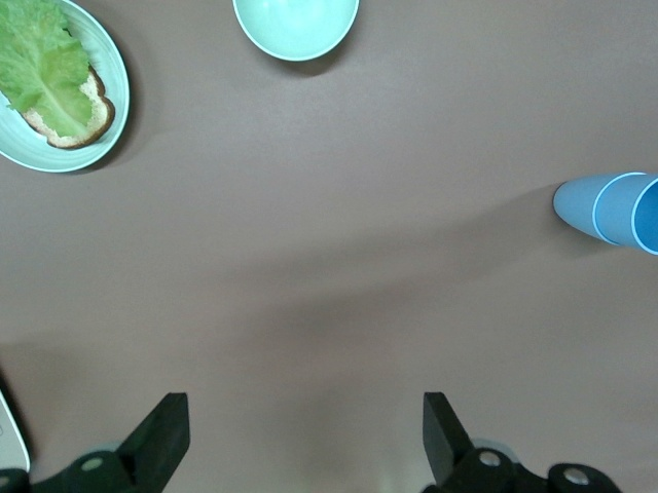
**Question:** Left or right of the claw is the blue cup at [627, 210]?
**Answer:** Pretty sure it's right.

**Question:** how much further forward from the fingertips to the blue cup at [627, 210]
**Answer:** 22.2 centimetres more.

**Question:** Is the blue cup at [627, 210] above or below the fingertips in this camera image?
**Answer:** The blue cup at [627, 210] appears above the fingertips in the camera image.

